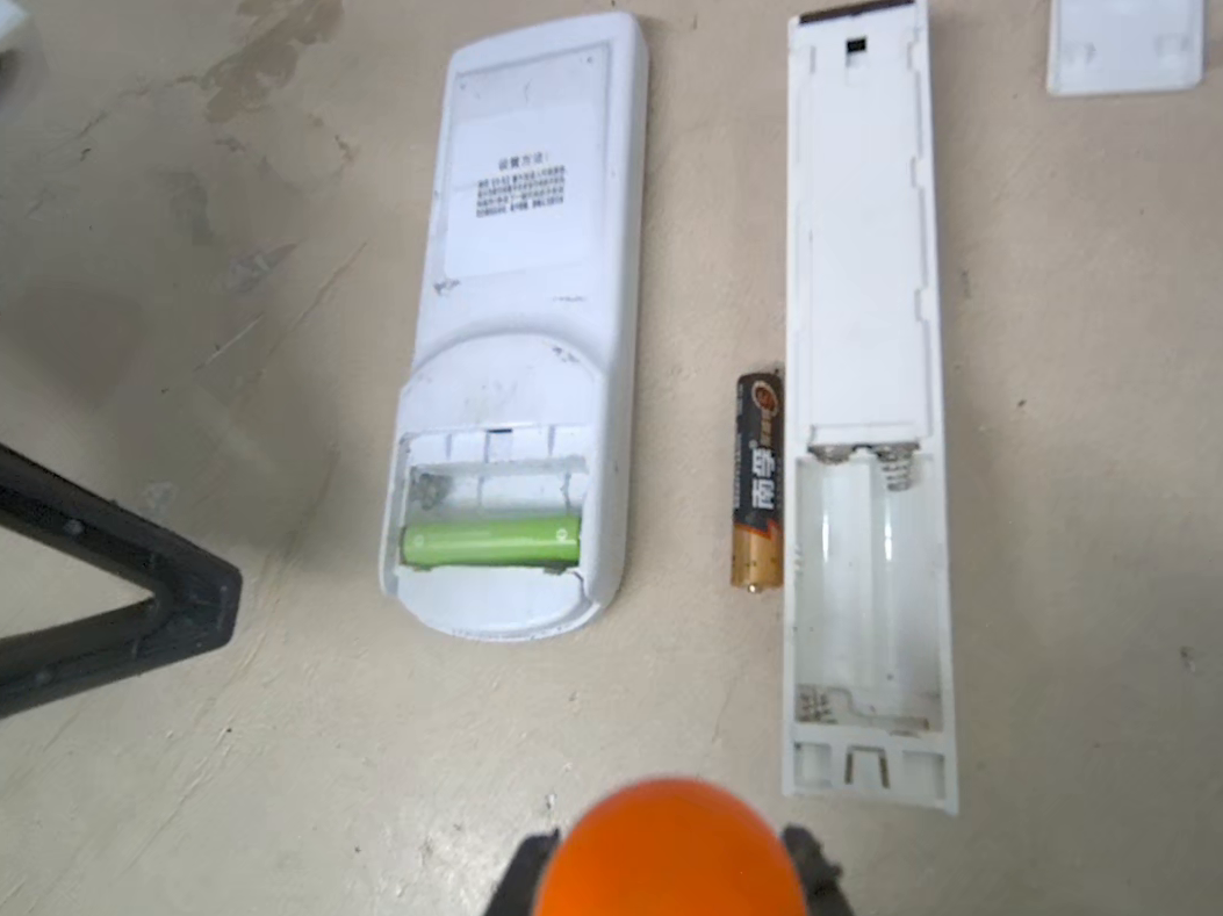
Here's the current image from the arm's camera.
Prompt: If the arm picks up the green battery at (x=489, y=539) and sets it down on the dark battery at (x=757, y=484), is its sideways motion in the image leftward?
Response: No.

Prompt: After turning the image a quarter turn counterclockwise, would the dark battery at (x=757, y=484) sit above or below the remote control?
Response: Above.

